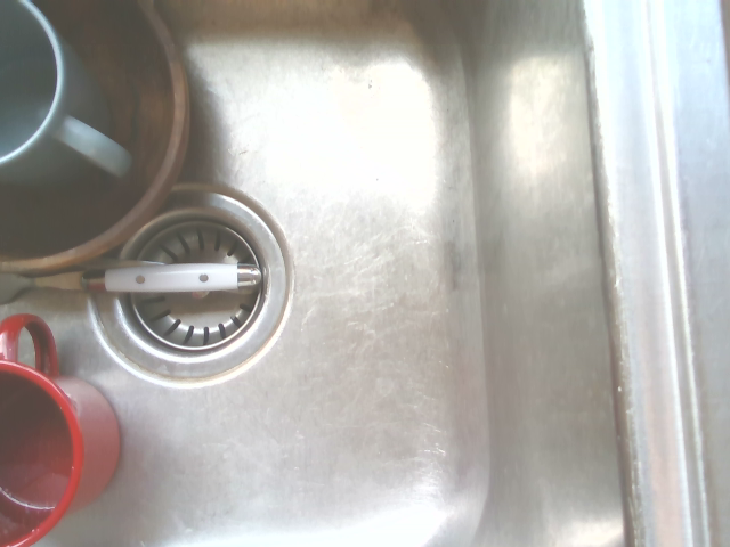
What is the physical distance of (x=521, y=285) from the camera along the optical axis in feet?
1.070

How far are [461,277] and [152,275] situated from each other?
7.01 inches

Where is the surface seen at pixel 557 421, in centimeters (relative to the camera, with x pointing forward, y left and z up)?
(28.7, -7.9, -6.3)

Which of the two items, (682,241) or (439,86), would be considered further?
(439,86)

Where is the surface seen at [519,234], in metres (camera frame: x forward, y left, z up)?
(0.324, -0.072, 0.016)

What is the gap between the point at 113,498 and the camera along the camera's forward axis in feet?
1.308

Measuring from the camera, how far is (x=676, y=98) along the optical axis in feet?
0.735

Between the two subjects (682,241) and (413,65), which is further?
(413,65)

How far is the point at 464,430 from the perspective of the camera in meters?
0.399

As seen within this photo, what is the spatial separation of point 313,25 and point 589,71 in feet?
0.731

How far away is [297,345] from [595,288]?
0.208 meters

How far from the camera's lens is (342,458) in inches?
15.73

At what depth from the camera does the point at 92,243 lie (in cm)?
35.1

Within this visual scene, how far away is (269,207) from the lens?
1.344ft

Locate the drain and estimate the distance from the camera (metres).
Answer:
(195, 299), 0.414 metres

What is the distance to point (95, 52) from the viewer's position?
15.69 inches

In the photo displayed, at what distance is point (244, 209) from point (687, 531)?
284 millimetres
